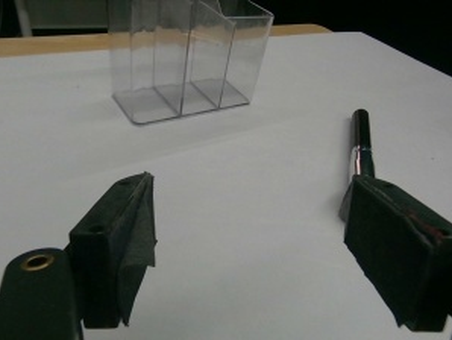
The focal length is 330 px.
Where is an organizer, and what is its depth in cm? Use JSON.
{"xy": [188, 43], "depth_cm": 24.4}
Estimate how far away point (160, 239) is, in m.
0.195
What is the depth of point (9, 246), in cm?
17.3
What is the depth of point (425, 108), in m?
0.411
